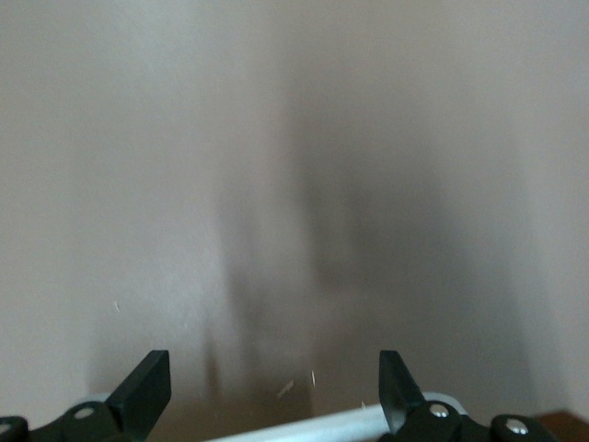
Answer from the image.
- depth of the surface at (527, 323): 11.9 inches
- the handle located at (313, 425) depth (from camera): 9.8 inches
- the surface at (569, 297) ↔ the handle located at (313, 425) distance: 9.6 inches
